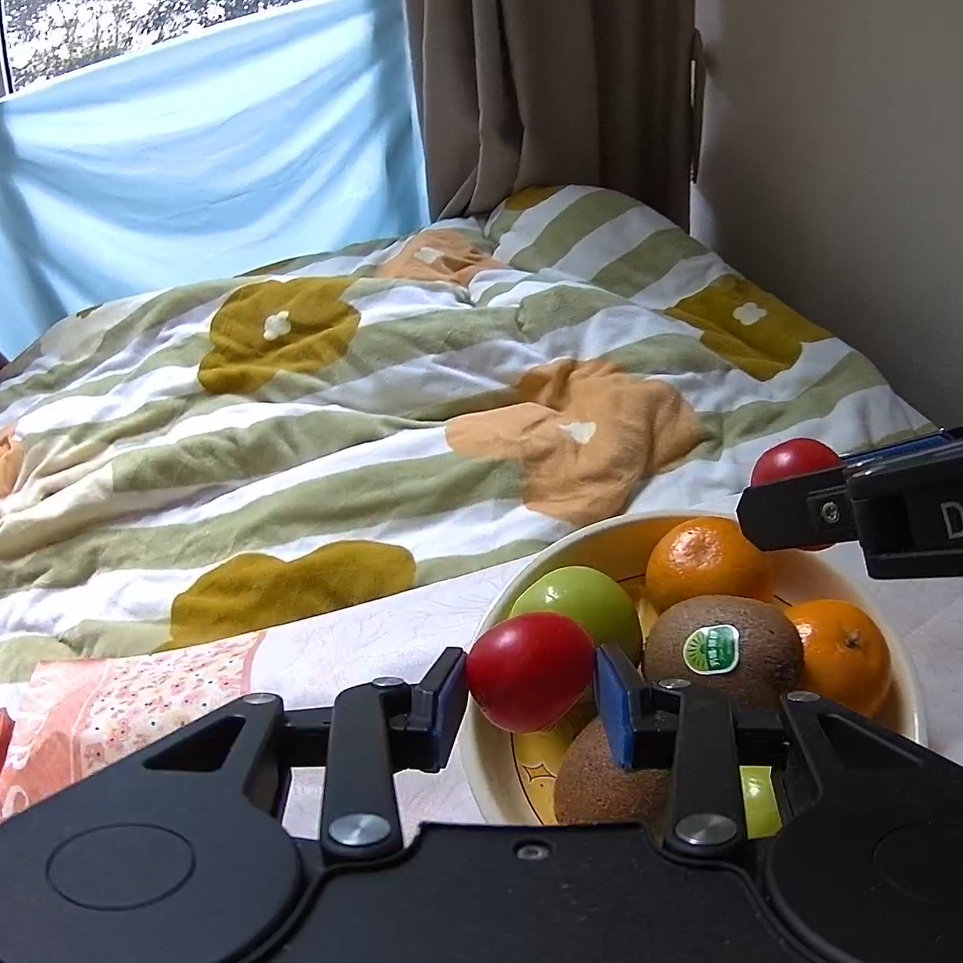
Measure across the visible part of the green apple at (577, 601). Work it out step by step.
Physical span ≈ 4.6 cm
Opposite edges: (531, 586), (640, 623)
Apparent span = √((640 − 531)² + (623 − 586)²) = 115 px
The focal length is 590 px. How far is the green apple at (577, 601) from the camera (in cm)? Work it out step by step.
Distance from the camera = focal length × physical span / apparent span = 590 × 4.6 / 115 = 23.6 cm
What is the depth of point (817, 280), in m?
0.963
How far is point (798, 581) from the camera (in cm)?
26.8
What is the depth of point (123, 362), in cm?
76.9
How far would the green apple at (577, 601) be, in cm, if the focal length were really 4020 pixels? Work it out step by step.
Distance from the camera = focal length × physical span / apparent span = 4020 × 4.6 / 115 = 160.8 cm
